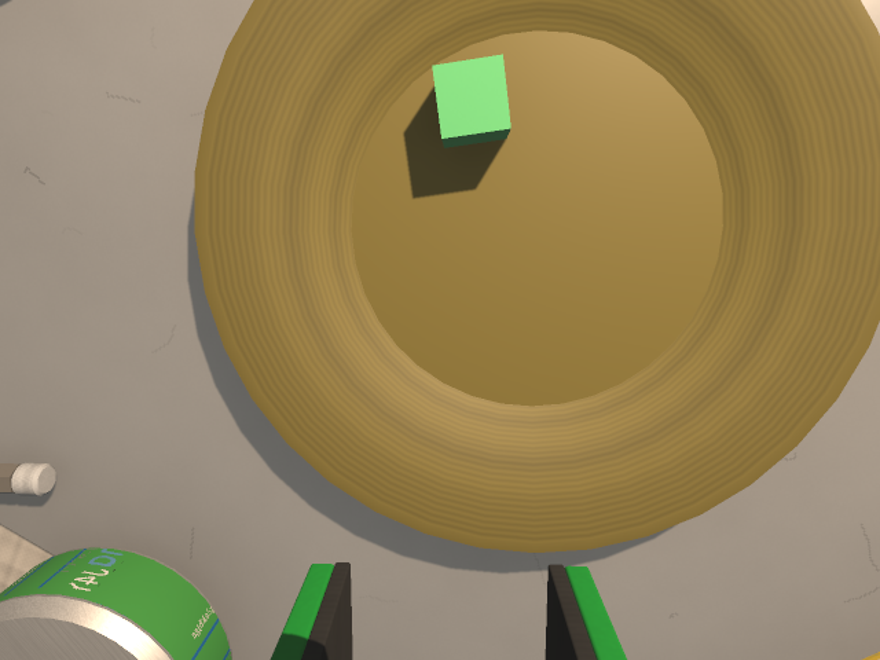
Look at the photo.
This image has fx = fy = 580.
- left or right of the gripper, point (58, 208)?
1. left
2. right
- 1
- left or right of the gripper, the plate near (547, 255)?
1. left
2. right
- 2
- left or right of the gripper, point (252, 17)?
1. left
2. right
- 1
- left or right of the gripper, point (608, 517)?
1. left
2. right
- 2
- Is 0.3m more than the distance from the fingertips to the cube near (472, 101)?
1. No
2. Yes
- 2
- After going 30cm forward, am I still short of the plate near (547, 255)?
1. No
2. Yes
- 1
